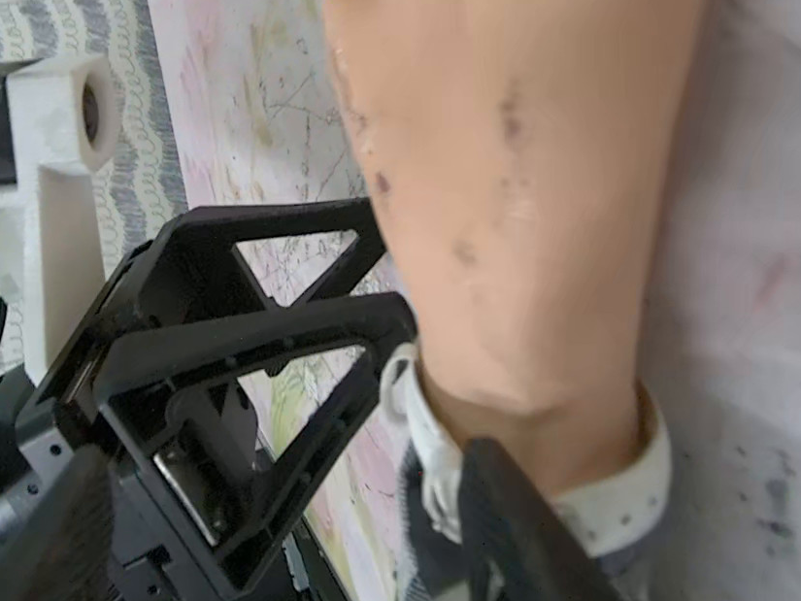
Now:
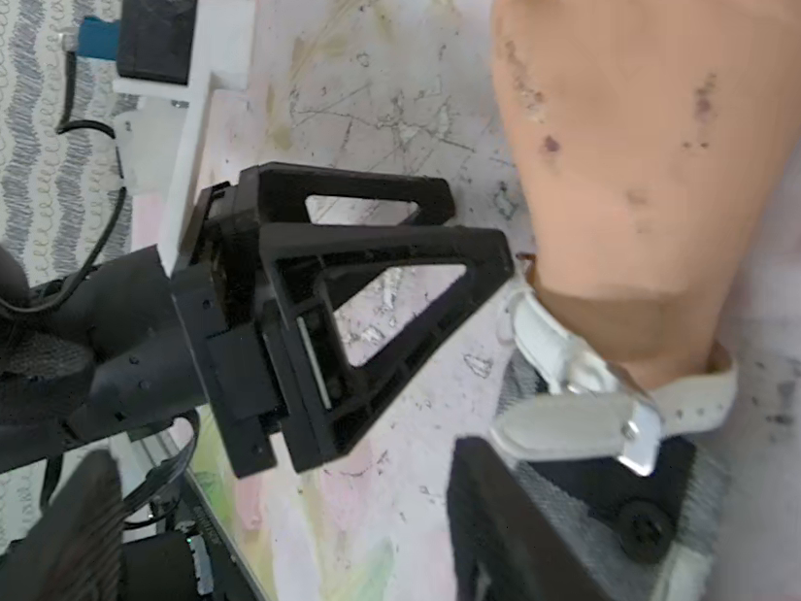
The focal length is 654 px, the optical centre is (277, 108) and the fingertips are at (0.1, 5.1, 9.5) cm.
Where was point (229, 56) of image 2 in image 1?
[55, 143]
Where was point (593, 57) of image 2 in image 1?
[406, 64]
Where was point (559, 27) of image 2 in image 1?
[374, 24]
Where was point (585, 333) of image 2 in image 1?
[464, 434]
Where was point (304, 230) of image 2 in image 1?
[157, 345]
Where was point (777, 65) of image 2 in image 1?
[592, 52]
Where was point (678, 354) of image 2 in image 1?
[583, 447]
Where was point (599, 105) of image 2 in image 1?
[417, 129]
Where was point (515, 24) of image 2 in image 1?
[336, 25]
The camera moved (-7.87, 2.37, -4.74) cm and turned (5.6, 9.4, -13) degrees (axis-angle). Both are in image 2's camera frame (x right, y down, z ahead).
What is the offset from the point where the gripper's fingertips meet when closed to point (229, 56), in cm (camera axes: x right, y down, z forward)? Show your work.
Match in image 1: (55, 143)
Lens distortion: small
Corrected for the turn = (55, 143) rotated by (-5.6, -9.4, 13) degrees = (-84, 144)
Parallax in x = -84 - 229 = -313 px
Pixels from centre = -84 - 277 = -361 px
Depth = (focal length * move right - pixels from centre * move ahead) / parallax = (654 * (-7.87) - (-361) * (-4.74)) / (-313) = (-5146.98 - 1711.14) / (-313) = -6858.12 / (-313) = 21.9 cm
Right of the camera = (x - centre x) * depth / focal length = (229 - 277) * 21.9 / 654 = -1.6 cm
Down from the camera = (y - centre y) * depth / focal length = (56 - 108) * 21.9 / 654 = -1.7 cm
Offset = (right, down, depth) - fingertips = (-1.6, -1.7, 21.9) - (0.1, 5.1, 9.5) = (-1.7, -6.8, 12.4) cm
Is that point where the fingertips would close? no
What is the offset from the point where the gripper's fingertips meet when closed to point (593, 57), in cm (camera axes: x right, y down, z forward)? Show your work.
Match in image 1: (406, 64)
Lens distortion: small
Corrected for the turn = (406, 64) rotated by (-5.6, -9.4, 13) degrees = (297, 145)
Parallax in x = 297 - 593 = -296 px
Pixels from centre = 297 - 277 = 20 px
Depth = (focal length * move right - pixels from centre * move ahead) / parallax = (654 * (-7.87) - 20 * (-4.74)) / (-296) = (-5146.98 - (-94.8)) / (-296) = -5052.18 / (-296) = 17.1 cm
Right of the camera = (x - centre x) * depth / focal length = (593 - 277) * 17.1 / 654 = 8.3 cm
Down from the camera = (y - centre y) * depth / focal length = (57 - 108) * 17.1 / 654 = -1.3 cm
Offset = (right, down, depth) - fingertips = (8.3, -1.3, 17.1) - (0.1, 5.1, 9.5) = (8.2, -6.4, 7.6) cm
Is that point where the fingertips would close? no
